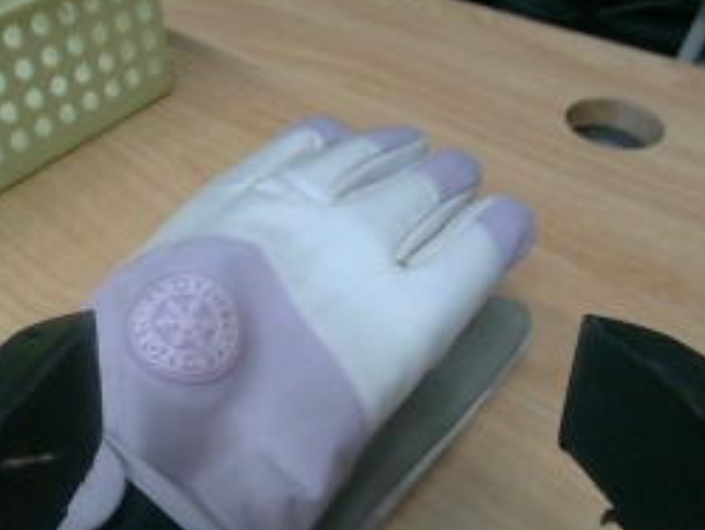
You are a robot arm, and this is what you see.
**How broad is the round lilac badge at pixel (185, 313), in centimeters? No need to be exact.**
I'd put it at 3 cm.

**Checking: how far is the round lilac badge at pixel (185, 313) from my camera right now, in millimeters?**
151 mm or so.

